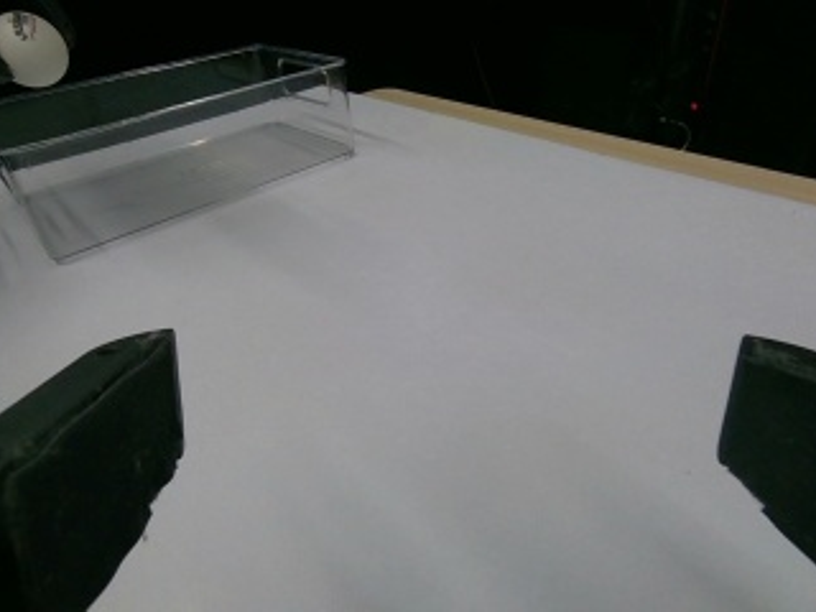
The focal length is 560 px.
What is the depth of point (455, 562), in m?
0.175
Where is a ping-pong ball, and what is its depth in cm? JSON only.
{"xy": [24, 39], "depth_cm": 31.2}
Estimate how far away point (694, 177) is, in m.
0.390
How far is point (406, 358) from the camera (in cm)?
25.9
